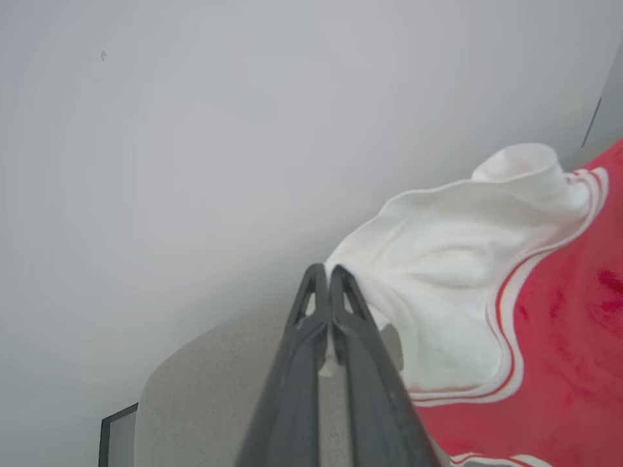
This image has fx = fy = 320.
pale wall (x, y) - 174,130
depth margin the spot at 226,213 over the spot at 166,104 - 0.107 metres
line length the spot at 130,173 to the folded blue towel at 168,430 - no folded blue towel in this image
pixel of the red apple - not in this picture
